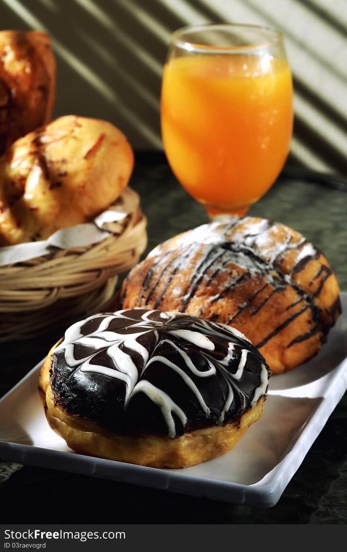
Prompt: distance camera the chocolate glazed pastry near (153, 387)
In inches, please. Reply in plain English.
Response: It's roughly 16 inches from the lens.

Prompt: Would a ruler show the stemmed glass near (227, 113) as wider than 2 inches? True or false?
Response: true

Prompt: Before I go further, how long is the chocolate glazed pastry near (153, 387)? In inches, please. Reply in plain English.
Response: It's 4 inches long.

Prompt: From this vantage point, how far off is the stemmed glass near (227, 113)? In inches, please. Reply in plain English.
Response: Approximately 24 inches.

